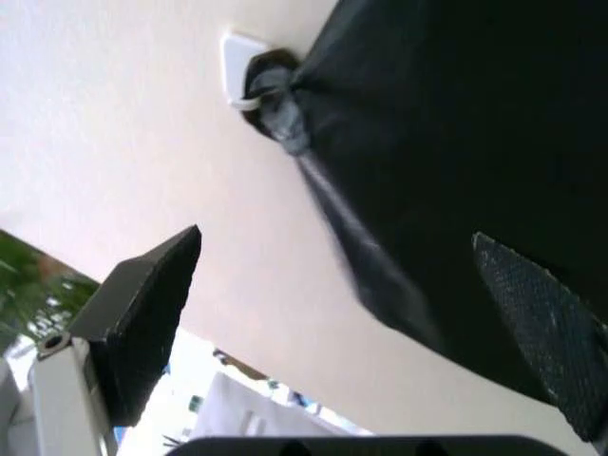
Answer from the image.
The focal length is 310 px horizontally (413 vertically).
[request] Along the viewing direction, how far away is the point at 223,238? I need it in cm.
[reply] It's 43.3 cm away.
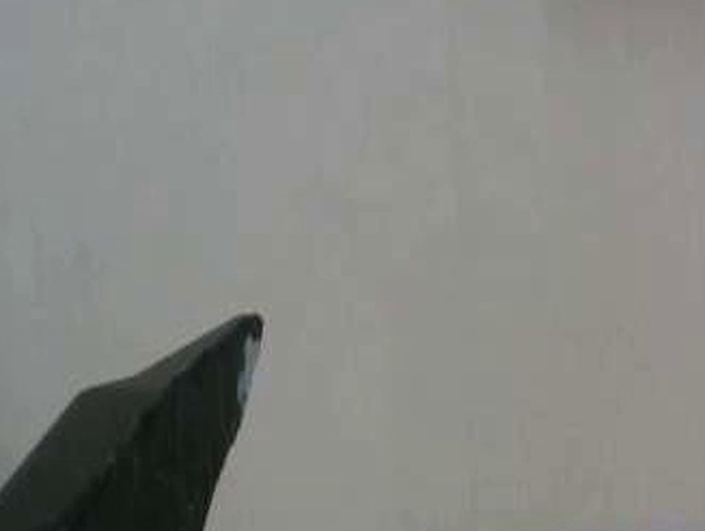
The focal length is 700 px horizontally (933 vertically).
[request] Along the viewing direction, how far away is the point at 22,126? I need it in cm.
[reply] It's 43.0 cm away.
